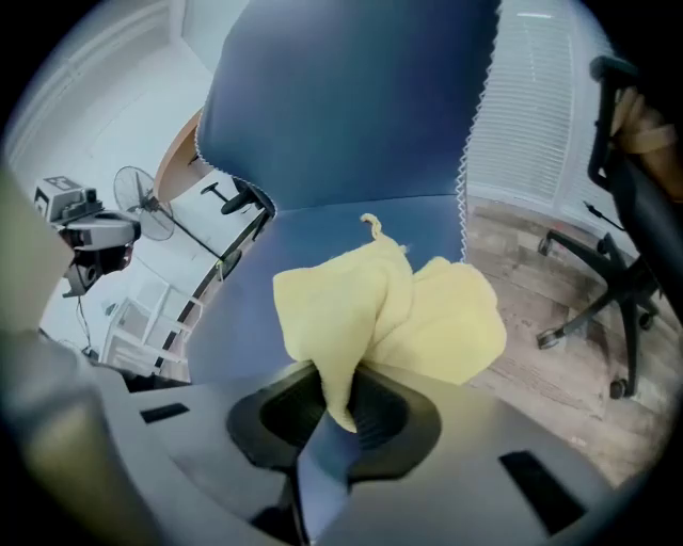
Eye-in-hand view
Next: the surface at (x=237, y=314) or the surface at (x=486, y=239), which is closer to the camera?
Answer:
surface at (x=237, y=314)
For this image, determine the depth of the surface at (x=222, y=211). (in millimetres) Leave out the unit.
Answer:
1135
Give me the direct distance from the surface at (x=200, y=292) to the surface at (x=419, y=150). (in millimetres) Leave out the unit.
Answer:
2219
